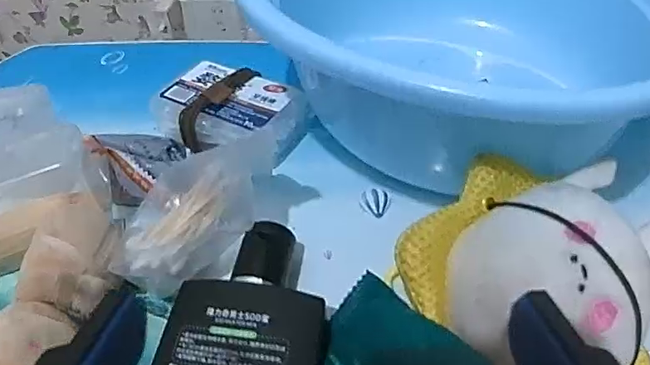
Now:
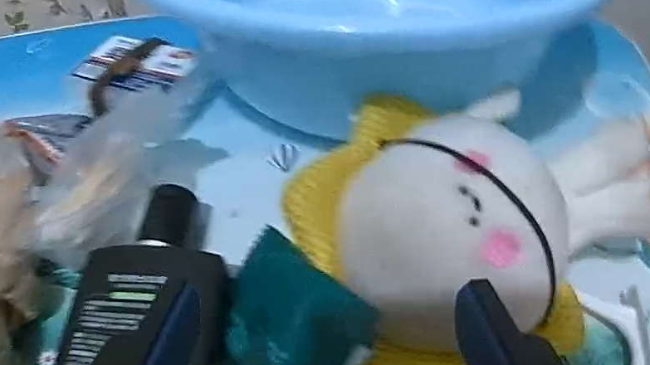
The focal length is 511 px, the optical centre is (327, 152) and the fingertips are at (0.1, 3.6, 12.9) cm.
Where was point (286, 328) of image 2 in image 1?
out of view
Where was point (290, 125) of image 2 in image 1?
[385, 172]
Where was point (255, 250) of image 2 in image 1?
[354, 295]
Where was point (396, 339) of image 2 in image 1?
out of view
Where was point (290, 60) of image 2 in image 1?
[391, 109]
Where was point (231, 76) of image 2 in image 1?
[327, 117]
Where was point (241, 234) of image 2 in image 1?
[339, 277]
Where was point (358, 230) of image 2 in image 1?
[469, 286]
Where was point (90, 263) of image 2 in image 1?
[181, 293]
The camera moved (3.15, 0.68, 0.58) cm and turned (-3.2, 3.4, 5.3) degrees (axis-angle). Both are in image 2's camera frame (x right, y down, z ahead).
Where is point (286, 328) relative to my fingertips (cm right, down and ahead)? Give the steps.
Match in image 1: out of view, so can't triangulate
Depth ~ 14.4 cm
Right of the camera ~ -1.2 cm
Down from the camera ~ 5.2 cm
From the fingertips = (right, down, depth) - fingertips = (-1.2, 5.2, 14.4) - (0.1, 3.6, 12.9) = (-1.3, 1.6, 1.5) cm
Would closing now pinch that exact spot? no
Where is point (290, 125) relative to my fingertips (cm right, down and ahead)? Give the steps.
Match in image 1: (385, 172)
Lens distortion: small
With the camera's turn undone = (385, 172) rotated by (3.2, -3.4, -5.3) degrees = (355, 139)
Parallax in x = 355 - 290 = 65 px
Pixels from centre = 355 - 327 = 28 px
Depth = (focal length * move right - pixels from centre * move ahead) / parallax = (511 * 3.15 - 28 * 0.58) / 65 = (1609.65 - 16.24) / 65 = 1593.41 / 65 = 24.5 cm
Right of the camera = (x - centre x) * depth / focal length = (290 - 327) * 24.5 / 511 = -1.8 cm
Down from the camera = (y - centre y) * depth / focal length = (125 - 152) * 24.5 / 511 = -1.3 cm
From the fingertips = (right, down, depth) - fingertips = (-1.8, -1.3, 24.5) - (0.1, 3.6, 12.9) = (-1.9, -4.9, 11.6) cm
Would closing now pinch that exact spot? no
